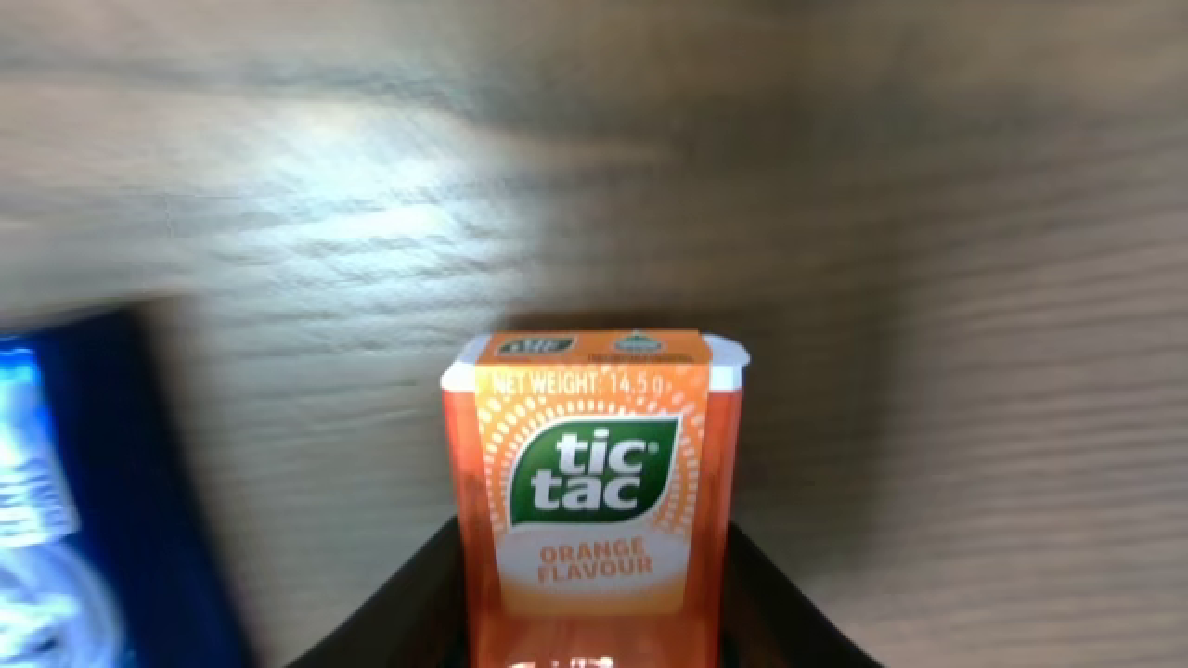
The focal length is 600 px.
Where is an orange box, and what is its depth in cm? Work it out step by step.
Position in the image: (591, 414)
Endpoints: (457, 499), (728, 499)
Apparent size = 728 - 457 = 271 px
Real size ≈ 3.5 cm
Depth = focal length × real size / apparent size = 600 × 3.5 / 271 = 7.7 cm
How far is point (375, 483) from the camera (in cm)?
10.8
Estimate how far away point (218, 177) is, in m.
0.094
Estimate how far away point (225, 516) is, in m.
0.108
